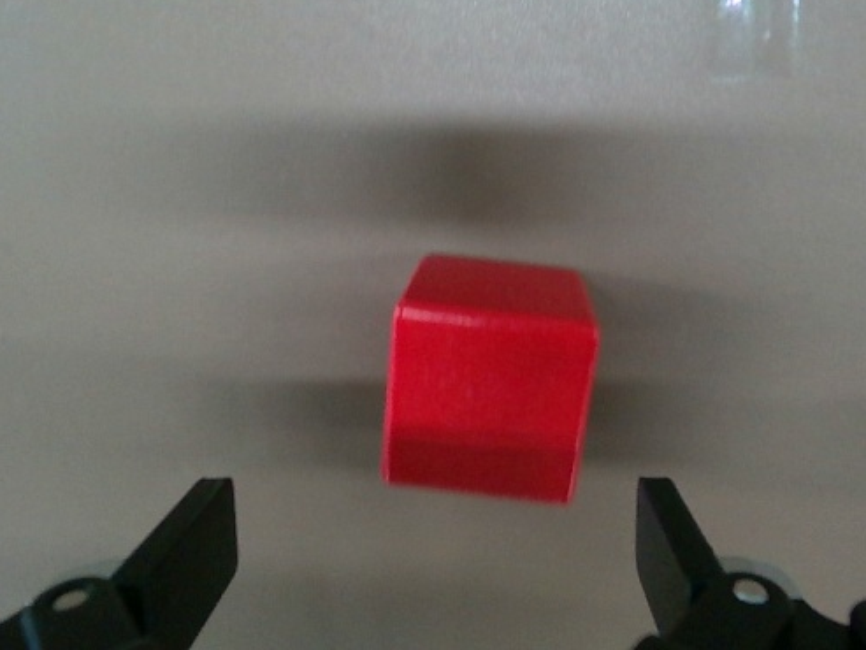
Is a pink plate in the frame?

no

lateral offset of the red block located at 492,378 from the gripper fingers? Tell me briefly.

Close to 1.3 cm right.

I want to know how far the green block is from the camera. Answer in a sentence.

I can't answer that: there isn't a green block in the photo.

